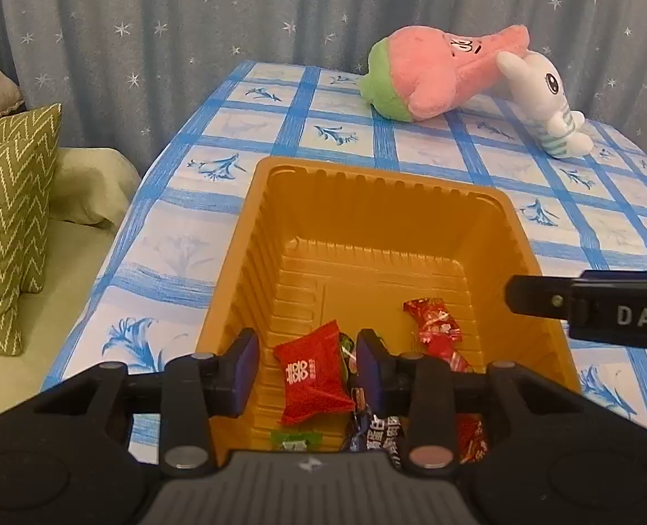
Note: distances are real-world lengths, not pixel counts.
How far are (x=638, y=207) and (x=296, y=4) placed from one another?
0.67 metres

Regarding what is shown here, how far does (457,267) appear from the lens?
0.36m

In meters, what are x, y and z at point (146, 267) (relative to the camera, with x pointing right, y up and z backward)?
(-0.141, -0.005, -0.314)

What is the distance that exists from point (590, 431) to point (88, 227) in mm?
960

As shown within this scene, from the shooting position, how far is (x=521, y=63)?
45.9 centimetres

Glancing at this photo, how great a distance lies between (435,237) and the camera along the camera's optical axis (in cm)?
35.4

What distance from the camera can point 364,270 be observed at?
346 mm

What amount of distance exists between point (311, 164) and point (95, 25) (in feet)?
2.38

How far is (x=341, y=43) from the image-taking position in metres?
0.71

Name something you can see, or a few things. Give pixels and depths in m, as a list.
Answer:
- red packet [315, 379]: 0.238 m

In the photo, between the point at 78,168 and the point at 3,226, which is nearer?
the point at 3,226

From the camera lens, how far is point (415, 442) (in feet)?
0.22

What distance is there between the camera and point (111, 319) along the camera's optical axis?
272 millimetres

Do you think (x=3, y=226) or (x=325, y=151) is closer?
(x=325, y=151)

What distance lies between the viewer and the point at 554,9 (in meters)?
0.60

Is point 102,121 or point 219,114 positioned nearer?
point 219,114

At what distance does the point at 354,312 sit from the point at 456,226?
0.388ft

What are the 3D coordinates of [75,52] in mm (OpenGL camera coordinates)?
(-569, 475, -745)
